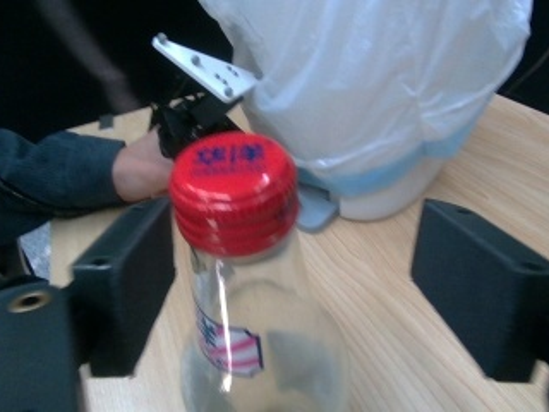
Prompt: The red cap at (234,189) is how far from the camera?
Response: approximately 72 millimeters

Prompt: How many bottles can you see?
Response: One

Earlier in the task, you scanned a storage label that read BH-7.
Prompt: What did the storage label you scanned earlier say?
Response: It said BH-7.

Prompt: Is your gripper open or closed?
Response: My gripper is open.

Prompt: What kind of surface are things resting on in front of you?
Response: They are on a light wood-grain tabletop.

